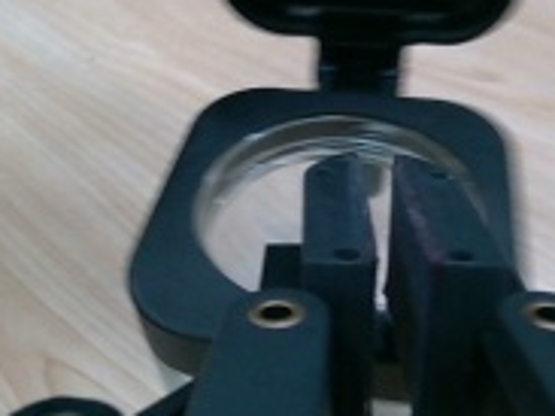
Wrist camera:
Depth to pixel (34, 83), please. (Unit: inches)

12.6 in

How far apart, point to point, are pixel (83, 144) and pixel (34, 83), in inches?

2.3 in

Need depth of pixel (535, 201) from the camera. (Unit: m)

0.241 m

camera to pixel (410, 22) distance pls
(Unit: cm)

15.2 cm

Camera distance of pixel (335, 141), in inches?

6.0 in

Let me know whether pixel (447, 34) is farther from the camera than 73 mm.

yes

